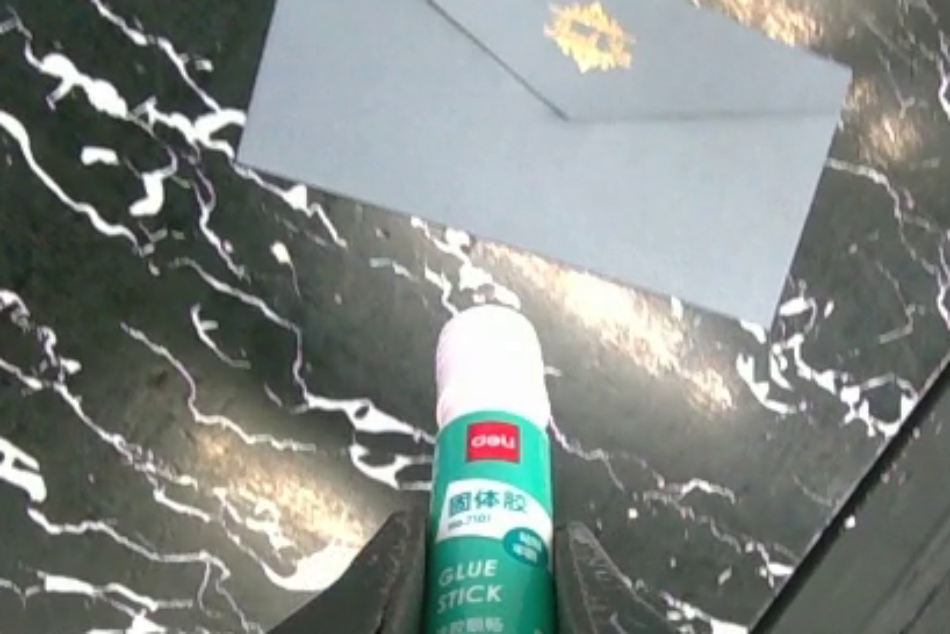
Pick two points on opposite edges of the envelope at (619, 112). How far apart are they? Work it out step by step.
Actual size ≈ 21.9 cm
Endpoints: (276, 6), (819, 175)
Size in the image = sqrt((819 - 276)^2 + (175 - 6)^2) = 569 px
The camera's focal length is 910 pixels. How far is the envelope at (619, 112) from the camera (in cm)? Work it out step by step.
Depth = focal length * actual size / size in the image = 910 * 21.9 / 569 = 35.0 cm
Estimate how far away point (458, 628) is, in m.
0.119
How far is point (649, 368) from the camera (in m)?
0.371
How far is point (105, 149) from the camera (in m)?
0.309
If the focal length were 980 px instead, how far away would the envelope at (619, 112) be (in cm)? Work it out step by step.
Depth = focal length * actual size / size in the image = 980 * 21.9 / 569 = 37.7 cm
